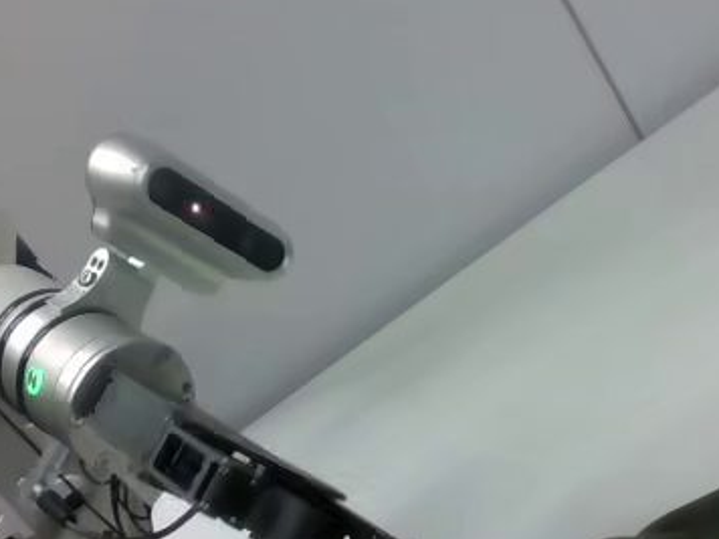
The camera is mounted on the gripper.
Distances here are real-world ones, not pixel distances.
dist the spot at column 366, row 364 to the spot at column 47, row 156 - 252 millimeters
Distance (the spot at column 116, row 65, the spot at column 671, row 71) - 398 millimeters
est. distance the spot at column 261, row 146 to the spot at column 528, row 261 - 199 millimeters
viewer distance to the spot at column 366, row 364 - 833 millimeters
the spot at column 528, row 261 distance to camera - 819 millimeters
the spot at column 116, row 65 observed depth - 811 millimeters
